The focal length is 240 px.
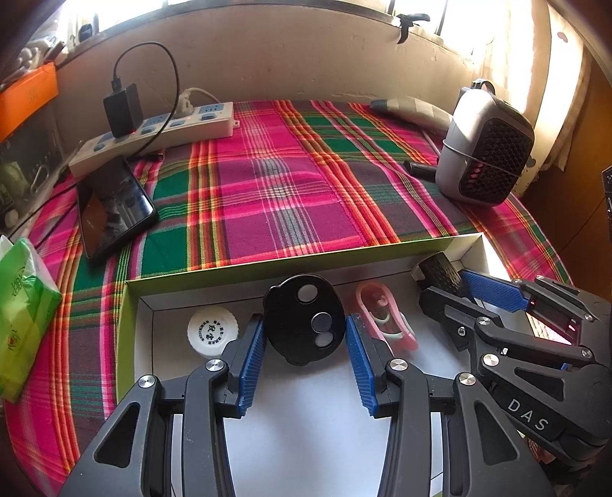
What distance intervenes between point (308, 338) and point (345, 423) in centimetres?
5.2

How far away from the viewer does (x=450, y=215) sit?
209mm

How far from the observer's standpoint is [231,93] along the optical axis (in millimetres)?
334

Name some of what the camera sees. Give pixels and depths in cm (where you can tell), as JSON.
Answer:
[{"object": "plaid tablecloth", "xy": [290, 199], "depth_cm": 19.1}, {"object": "pink clip", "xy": [384, 319], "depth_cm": 12.4}, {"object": "white power strip", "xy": [150, 130], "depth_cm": 21.2}, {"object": "white bottle cap", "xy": [212, 330], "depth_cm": 10.5}, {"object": "black oval key fob", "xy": [303, 317], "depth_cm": 11.3}, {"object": "green tissue pack", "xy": [23, 313]}]

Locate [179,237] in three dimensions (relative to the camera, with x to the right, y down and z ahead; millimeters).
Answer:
(-94, -17, 157)

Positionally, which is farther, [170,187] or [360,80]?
[360,80]

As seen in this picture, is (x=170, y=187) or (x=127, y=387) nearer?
(x=127, y=387)

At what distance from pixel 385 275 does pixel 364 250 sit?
0.134 ft

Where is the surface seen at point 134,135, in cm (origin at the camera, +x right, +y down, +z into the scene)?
(-21.9, -16.0, 21.1)

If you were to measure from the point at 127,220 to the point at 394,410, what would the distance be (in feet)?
0.70

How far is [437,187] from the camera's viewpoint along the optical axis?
0.23m

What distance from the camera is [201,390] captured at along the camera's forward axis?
0.06m

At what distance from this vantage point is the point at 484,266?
0.15 meters

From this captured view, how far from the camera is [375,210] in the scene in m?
0.20

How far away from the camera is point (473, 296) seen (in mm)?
134

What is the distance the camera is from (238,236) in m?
0.16

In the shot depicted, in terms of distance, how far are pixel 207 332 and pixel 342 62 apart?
48.6 centimetres

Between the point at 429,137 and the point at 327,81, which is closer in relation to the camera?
the point at 429,137
